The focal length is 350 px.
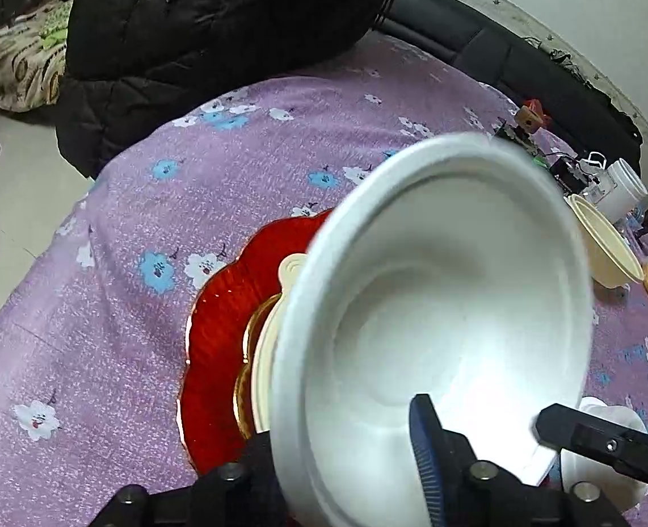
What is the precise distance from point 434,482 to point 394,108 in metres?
0.396

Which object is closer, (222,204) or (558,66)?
(222,204)

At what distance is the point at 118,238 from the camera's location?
18.0 centimetres

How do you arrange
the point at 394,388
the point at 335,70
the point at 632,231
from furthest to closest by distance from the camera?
the point at 632,231 > the point at 335,70 > the point at 394,388

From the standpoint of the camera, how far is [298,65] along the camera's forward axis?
34.2 cm

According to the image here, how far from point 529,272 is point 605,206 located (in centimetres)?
51.7

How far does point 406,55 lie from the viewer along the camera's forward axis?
0.535 meters

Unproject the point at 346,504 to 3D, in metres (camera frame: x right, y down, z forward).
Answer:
(0.005, 0.071, 0.086)

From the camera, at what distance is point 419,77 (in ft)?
1.596

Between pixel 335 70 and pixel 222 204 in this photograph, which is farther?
pixel 335 70

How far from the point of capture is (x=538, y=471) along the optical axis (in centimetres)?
11.4

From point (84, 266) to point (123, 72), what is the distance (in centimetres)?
19.5

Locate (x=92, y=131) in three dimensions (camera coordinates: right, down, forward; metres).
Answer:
(-0.224, -0.135, 0.266)

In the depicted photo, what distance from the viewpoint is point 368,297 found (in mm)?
126

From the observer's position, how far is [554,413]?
119mm

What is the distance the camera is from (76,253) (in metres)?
0.167

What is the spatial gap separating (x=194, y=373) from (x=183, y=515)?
64 millimetres

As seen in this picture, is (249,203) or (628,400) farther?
(628,400)

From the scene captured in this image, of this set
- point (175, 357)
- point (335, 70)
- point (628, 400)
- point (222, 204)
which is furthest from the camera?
point (335, 70)

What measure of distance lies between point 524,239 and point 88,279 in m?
0.213

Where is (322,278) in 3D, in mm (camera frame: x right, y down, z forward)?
(0, 3, 70)

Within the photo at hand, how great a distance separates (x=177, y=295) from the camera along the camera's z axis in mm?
176

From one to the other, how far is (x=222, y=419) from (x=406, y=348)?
0.076m
